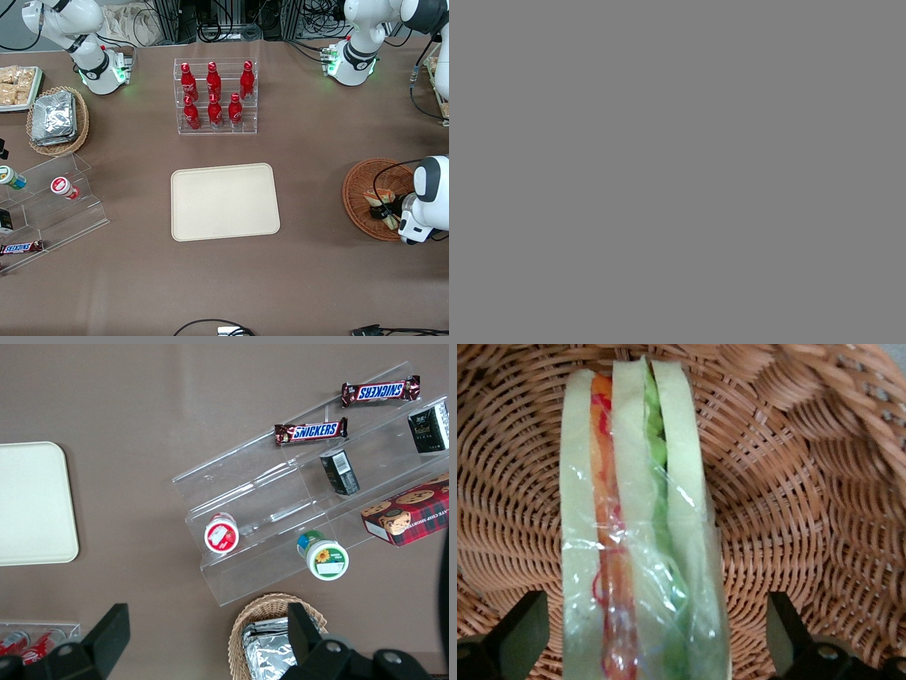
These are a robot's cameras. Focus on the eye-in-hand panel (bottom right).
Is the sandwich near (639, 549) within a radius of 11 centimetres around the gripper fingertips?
Yes
